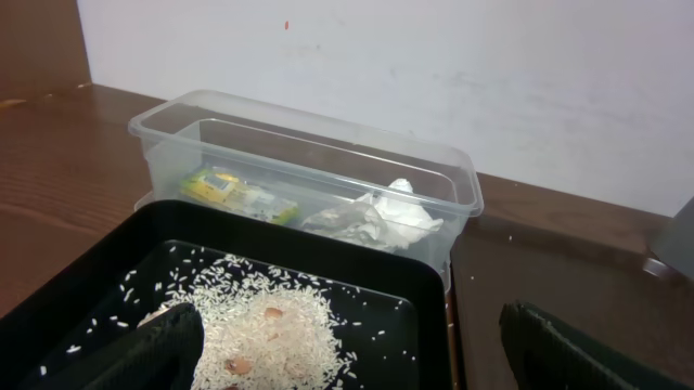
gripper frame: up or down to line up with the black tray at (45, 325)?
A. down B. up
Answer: A
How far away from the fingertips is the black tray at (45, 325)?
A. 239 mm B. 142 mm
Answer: A
